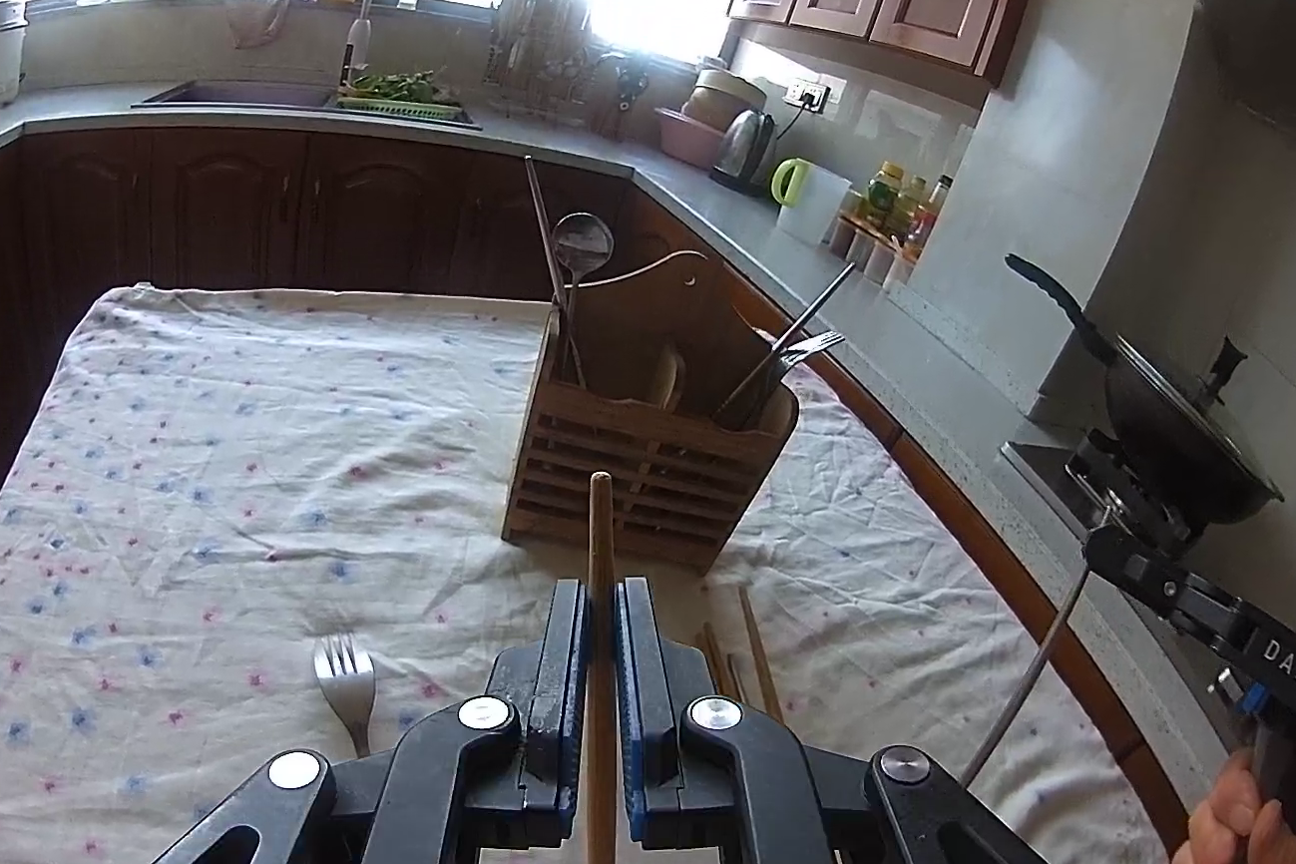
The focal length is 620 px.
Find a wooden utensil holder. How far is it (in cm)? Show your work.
Pixel: (686, 480)
Endpoints: (632, 553), (696, 253)
Size in the image = √((696 − 632)² + (553 − 253)²) = 307 px
Real size ≈ 18.9 cm
Distance from the camera = focal length × real size ÷ size in the image = 620 × 18.9 ÷ 307 = 38.2 cm
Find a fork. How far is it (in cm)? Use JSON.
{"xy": [343, 668], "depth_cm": 26.2}
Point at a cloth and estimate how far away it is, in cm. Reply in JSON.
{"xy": [237, 475], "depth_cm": 34.6}
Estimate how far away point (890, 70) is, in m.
1.140
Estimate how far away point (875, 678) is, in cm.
36.4
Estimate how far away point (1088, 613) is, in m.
0.409
